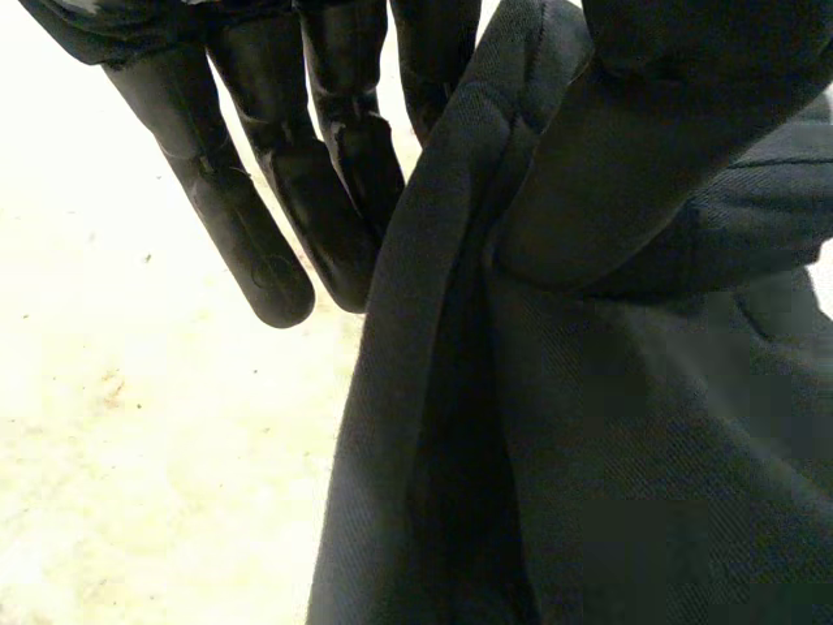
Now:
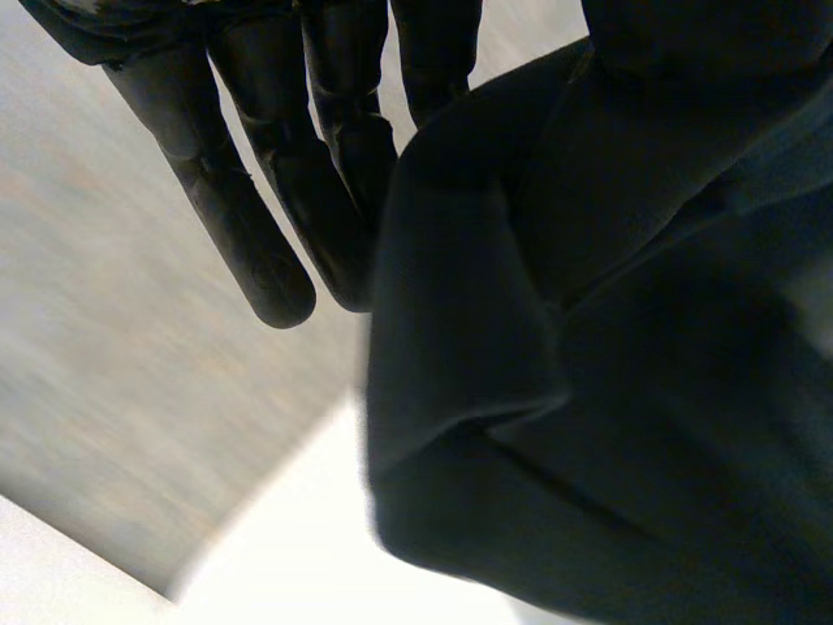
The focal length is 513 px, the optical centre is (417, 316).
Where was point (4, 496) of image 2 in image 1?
out of view
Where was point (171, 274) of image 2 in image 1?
[204, 492]
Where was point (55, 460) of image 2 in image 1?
out of view
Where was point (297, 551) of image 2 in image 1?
out of view
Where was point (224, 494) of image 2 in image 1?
out of view
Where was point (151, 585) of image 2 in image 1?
out of view
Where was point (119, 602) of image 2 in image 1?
out of view
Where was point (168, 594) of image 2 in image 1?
out of view
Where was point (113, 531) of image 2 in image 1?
out of view
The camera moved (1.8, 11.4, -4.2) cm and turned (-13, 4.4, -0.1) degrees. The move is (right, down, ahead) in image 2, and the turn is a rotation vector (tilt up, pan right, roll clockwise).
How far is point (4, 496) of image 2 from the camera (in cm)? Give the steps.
Match in image 1: out of view, so can't triangulate
Estimated depth ≈ 57.4 cm
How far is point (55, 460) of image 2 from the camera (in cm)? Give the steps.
Match in image 1: out of view, so can't triangulate
Estimated depth ≈ 58.5 cm
